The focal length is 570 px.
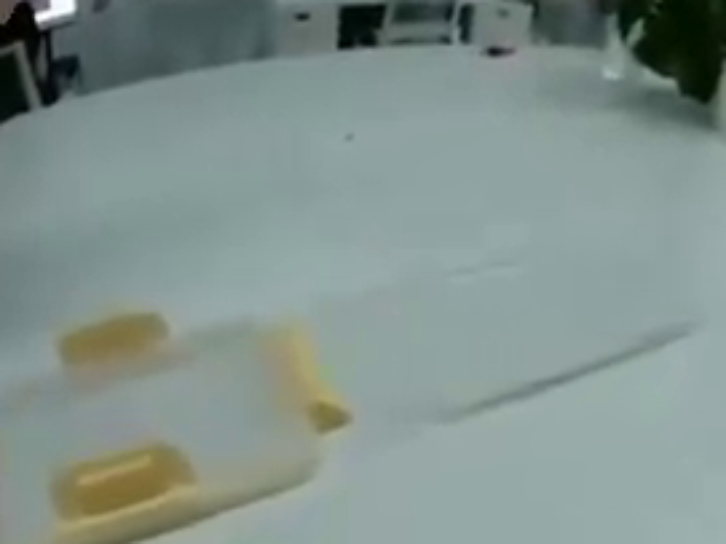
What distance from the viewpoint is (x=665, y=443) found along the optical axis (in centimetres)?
22.5

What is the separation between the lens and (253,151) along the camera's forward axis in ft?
1.925

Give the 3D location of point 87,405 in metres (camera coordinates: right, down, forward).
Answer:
(-0.150, 0.062, 0.270)

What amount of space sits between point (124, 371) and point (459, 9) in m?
3.149

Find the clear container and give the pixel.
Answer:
(143, 443)

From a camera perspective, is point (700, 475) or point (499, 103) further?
point (499, 103)

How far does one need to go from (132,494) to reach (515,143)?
0.522 metres

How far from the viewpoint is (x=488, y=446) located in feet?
0.768

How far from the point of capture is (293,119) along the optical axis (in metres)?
0.688

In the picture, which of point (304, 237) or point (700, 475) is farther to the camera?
point (304, 237)

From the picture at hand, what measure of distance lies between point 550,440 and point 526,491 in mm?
31

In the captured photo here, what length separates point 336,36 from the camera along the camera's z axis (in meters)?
2.829

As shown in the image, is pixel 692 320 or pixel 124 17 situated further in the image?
pixel 124 17

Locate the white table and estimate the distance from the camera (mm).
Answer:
[555, 505], 204 mm

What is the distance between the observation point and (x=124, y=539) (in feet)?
0.652

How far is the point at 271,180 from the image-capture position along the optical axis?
510 mm

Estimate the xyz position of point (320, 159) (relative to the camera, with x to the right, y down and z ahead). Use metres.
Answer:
(-0.045, -0.109, 0.553)

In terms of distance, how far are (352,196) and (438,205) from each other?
0.071 metres

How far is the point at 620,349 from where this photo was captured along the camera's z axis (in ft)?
0.935
